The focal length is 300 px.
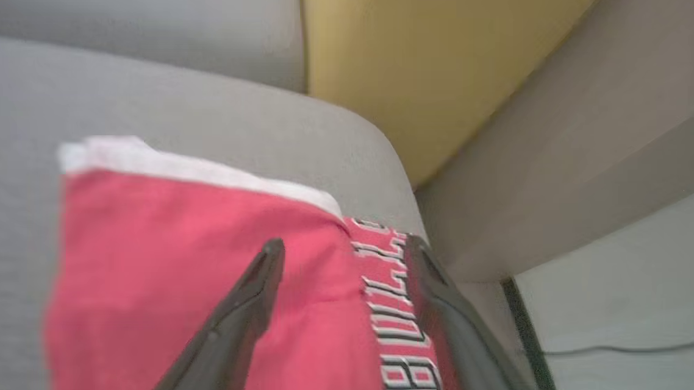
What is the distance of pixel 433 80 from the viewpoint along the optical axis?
0.435 metres

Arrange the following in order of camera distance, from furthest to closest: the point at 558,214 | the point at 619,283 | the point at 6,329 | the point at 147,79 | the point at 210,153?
the point at 619,283 → the point at 558,214 → the point at 147,79 → the point at 210,153 → the point at 6,329

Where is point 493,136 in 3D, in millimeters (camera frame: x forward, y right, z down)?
(539, 255, -101)

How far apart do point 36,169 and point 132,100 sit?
10.7cm

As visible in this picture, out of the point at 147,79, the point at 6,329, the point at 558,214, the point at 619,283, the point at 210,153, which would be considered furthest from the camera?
the point at 619,283

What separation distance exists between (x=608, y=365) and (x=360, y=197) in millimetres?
601

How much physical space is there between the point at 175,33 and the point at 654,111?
0.584 metres

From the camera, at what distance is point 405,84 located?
1.431ft

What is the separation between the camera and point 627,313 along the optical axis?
1.652 ft

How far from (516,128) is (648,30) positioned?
18.6 centimetres

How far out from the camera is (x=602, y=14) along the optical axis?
0.394 meters

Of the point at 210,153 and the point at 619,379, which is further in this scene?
the point at 619,379

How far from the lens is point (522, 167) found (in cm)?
48.3

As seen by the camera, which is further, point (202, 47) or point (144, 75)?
point (202, 47)

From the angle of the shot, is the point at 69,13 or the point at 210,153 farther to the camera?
the point at 69,13

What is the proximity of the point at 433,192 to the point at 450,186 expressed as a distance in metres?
0.054

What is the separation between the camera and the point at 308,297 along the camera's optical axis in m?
0.197

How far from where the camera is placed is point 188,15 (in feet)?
1.377

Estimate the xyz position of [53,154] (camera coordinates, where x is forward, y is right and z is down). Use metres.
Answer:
(0.214, -0.219, -0.031)

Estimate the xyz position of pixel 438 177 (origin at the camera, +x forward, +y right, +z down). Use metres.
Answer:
(0.661, 0.198, -0.036)

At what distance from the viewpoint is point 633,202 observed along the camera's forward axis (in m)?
0.431

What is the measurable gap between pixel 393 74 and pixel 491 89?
0.497ft

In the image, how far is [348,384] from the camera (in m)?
0.169
